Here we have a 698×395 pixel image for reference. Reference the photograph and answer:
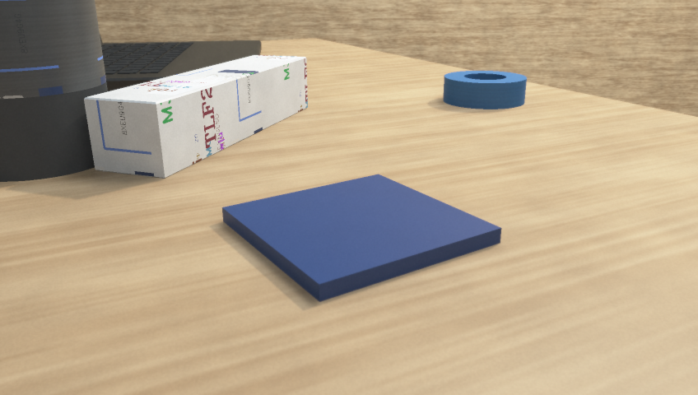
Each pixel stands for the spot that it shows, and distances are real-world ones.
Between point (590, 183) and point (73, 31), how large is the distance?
0.256 meters

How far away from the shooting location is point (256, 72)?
1.206 ft

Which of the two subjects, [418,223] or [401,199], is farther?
[401,199]

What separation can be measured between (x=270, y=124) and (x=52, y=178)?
0.141 m

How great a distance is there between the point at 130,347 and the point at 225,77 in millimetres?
217

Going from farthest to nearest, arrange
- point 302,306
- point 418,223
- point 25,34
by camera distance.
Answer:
point 25,34 → point 418,223 → point 302,306

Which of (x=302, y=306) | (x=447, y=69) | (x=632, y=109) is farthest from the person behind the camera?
(x=447, y=69)

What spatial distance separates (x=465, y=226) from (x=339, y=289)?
60 mm

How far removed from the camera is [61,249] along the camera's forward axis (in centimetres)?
21.7

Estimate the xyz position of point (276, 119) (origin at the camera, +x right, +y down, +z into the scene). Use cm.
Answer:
(-4.8, -5.2, 40.1)

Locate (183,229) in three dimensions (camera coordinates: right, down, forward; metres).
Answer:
(-0.064, 0.012, 0.234)

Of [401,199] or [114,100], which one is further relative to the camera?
[114,100]

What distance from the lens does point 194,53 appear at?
0.672 m

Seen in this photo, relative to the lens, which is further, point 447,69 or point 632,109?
point 447,69

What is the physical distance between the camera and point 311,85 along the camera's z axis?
539 mm

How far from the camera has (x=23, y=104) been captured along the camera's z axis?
28.1cm

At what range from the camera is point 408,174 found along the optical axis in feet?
0.972

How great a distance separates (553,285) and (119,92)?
0.750 feet

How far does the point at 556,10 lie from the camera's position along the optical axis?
2.383 metres

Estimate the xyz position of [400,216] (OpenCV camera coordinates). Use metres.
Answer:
(0.020, 0.007, 0.229)

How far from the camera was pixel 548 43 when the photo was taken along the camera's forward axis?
2.428m

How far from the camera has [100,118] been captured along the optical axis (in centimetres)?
29.4
